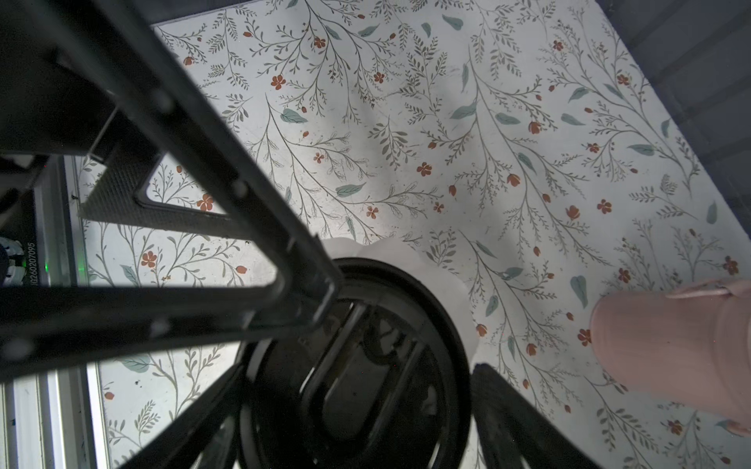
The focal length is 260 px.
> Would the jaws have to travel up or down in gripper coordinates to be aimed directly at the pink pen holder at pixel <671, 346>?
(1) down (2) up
1
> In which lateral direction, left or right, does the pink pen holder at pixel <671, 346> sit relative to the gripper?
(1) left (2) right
2
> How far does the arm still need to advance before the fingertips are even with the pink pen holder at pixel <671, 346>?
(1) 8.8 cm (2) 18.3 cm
1
